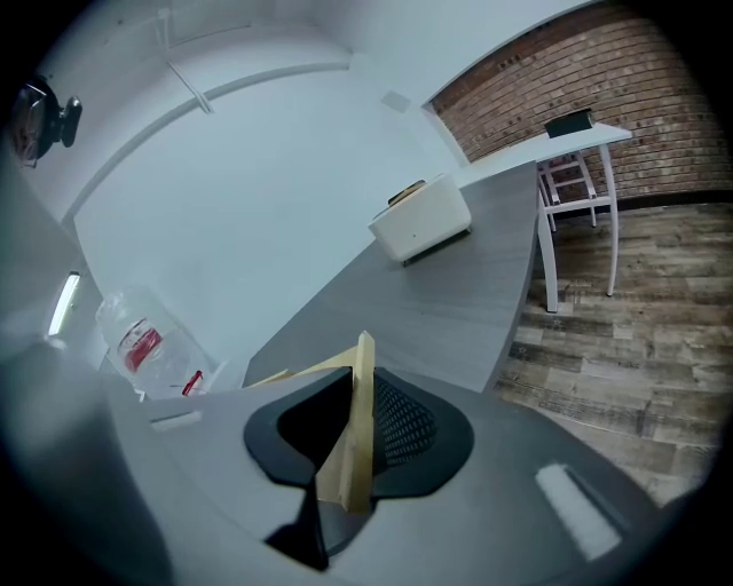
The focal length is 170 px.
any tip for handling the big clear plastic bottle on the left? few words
Grip gently, don't crush it
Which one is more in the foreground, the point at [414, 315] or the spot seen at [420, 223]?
the point at [414, 315]
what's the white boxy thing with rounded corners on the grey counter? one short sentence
It's a toaster.
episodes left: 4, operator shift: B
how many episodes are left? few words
4 episodes
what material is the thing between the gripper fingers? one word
wood
